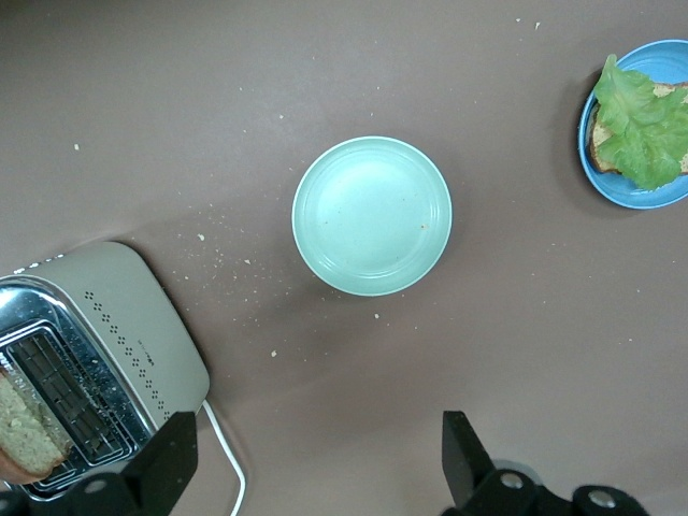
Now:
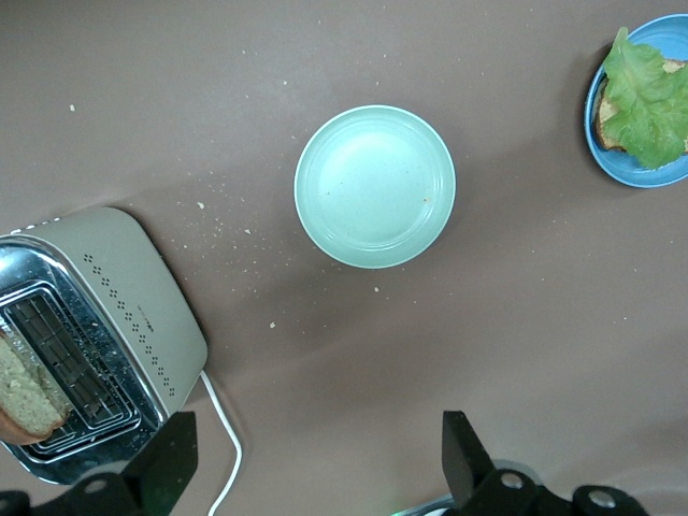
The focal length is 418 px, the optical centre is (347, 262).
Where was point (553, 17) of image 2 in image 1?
[542, 46]
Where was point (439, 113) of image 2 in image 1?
[433, 141]
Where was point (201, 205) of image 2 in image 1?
[202, 237]
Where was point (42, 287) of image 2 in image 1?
[43, 326]
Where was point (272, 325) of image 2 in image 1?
[274, 353]
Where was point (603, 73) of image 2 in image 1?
[594, 99]
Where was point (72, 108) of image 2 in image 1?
[76, 146]
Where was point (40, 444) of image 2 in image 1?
[41, 482]
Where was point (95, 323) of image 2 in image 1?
[95, 359]
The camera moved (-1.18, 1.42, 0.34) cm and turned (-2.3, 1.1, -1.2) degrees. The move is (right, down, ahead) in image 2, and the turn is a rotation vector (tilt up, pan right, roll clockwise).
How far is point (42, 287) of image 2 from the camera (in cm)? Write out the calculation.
Same point in image 1: (43, 326)
Lens distortion: small
With the camera's turn undone = (43, 326) rotated by (2.3, -1.1, 1.2) degrees = (31, 303)
Parallax in y = 303 - 287 = 16 px
Pixels from centre = 303 - 262 = 41 px
Depth = (focal length * move down - pixels from centre * move ahead) / parallax = (418 * 1.42 - 41 * 0.34) / 16 = (593.56 - 13.94) / 16 = 579.62 / 16 = 36.2 cm
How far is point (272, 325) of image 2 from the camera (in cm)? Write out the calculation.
Same point in image 1: (274, 353)
Lens distortion: small
With the camera's turn undone = (274, 353) rotated by (2.3, -1.1, 1.2) degrees = (265, 334)
Parallax in y = 334 - 325 = 9 px, too small to triangulate
Estimated depth: about 57.3 cm
